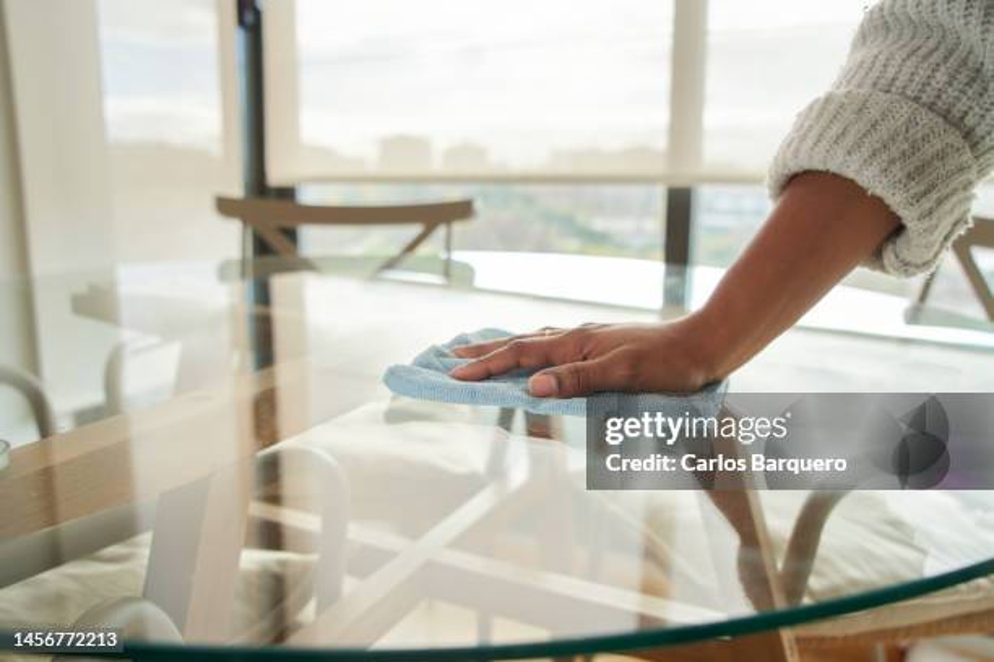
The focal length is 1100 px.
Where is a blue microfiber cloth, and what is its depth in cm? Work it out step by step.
Location: (514, 385)
Edges: (387, 372), (718, 404)
Span in the image = √((718 - 387)² + (404 - 372)²) = 333 px
Actual span ≈ 24.5 cm
Distance = focal length · actual span / span in the image = 1100 · 24.5 / 333 = 80.9 cm
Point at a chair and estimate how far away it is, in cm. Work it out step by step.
Location: (346, 216)
Edges: (220, 213), (466, 219)
Span in the image = √((466 - 220)² + (219 - 213)²) = 246 px
Actual span ≈ 40.7 cm
Distance = focal length · actual span / span in the image = 1100 · 40.7 / 246 = 182.0 cm
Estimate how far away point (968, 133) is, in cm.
77.8
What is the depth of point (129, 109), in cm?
216.7
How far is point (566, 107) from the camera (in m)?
2.18
